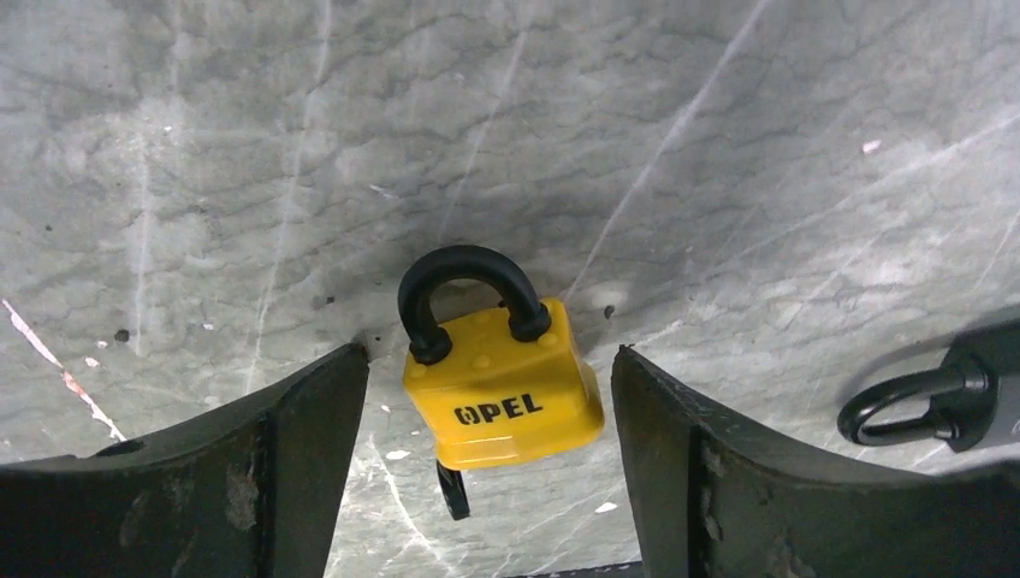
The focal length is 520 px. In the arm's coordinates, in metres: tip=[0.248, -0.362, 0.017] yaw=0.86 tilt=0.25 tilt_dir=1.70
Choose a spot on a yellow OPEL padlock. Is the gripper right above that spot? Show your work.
Yellow OPEL padlock: pixel (500, 385)
Spot straight below the gripper: (487, 353)
Error right in the picture ≈ 0.001 m
Error up in the picture ≈ 0.008 m (measured parallel to the ground, though from here the point appears below the landing spot)
Picture right, in the arm's axes = (cos(yaw), sin(yaw)) = (cos(0.86), sin(0.86)) = (0.652, 0.758)
Picture up, in the arm's axes = (-sin(yaw), cos(yaw)) = (-0.758, 0.652)
Move = error right × picture right + error up × picture up = 0.001 × (0.652, 0.758) + 0.008 × (-0.758, 0.652) = (-0.005, 0.006) m
Goal = tip + move = (0.248, -0.362) + (-0.005, 0.006) = (0.243, -0.356) m
Length of the move = √((-0.005)² + 0.006²) = 0.008 m
Lined up (within 0.02 m)? 0.008 < 0.02, so yes
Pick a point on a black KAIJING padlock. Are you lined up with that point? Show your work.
Black KAIJING padlock: pixel (972, 388)
Spot straight below the gripper: (487, 353)
Error right in the picture ≈ 0.160 m
Error up in the picture ≈ -0.025 m
Picture right, in the arm's axes = (cos(yaw), sin(yaw)) = (cos(0.86), sin(0.86)) = (0.652, 0.758)
Picture up, in the arm's axes = (-sin(yaw), cos(yaw)) = (-0.758, 0.652)
Move = error right × picture right + error up × picture up = 0.160 × (0.652, 0.758) + (-0.025) × (-0.758, 0.652) = (0.123, 0.105) m
Goal = tip + move = (0.248, -0.362) + (0.123, 0.105) = (0.371, -0.257) m
Length of the move = √(0.123² + 0.105²) = 0.162 m
Lined up (within 0.02 m)? 0.162 ≥ 0.02, so no
